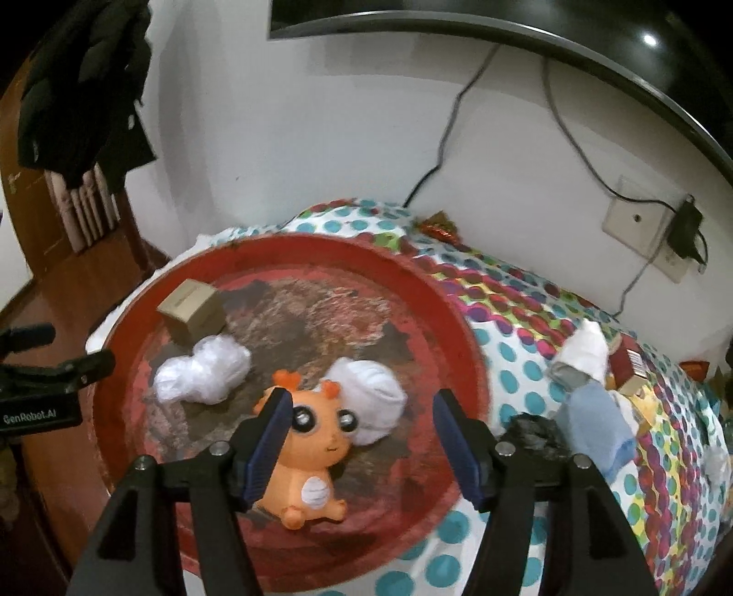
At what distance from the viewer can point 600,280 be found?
0.303m

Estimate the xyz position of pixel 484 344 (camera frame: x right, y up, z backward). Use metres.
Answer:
(0.122, -0.028, -0.260)

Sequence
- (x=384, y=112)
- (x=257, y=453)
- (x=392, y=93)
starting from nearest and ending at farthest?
(x=257, y=453) < (x=392, y=93) < (x=384, y=112)

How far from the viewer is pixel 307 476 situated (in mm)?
132

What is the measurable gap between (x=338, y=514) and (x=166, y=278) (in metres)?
0.271

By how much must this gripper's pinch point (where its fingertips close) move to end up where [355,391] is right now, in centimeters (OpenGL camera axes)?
(-0.5, -0.9, -4.0)

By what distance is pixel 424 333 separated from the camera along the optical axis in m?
0.264

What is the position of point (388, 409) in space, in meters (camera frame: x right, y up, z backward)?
(0.017, -0.058, -0.170)

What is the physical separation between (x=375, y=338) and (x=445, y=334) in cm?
6.4

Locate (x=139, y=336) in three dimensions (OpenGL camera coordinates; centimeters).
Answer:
(-22.2, -2.0, -21.6)

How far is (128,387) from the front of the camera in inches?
7.29

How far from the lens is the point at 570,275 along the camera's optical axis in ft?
1.088

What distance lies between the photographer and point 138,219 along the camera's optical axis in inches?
48.47

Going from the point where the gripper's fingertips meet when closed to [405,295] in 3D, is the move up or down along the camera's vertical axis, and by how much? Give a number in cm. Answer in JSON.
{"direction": "up", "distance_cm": 5.9}

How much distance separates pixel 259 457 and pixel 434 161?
0.413 meters

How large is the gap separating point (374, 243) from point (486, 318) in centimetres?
16.7

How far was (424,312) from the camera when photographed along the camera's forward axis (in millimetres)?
270

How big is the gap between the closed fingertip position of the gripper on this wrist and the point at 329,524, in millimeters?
97

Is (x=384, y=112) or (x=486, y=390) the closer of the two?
(x=486, y=390)

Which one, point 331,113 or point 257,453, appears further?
point 331,113

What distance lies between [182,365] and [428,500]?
18.9 centimetres

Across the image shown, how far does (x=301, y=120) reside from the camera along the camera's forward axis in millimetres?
415

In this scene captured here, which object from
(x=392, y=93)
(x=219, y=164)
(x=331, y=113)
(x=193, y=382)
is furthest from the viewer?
(x=219, y=164)

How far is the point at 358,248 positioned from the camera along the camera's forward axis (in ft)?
0.987

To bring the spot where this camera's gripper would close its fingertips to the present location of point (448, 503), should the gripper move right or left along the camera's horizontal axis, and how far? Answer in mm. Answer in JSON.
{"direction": "right", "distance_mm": 46}

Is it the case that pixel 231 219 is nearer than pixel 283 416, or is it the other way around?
pixel 283 416

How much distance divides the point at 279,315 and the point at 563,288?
0.396 m
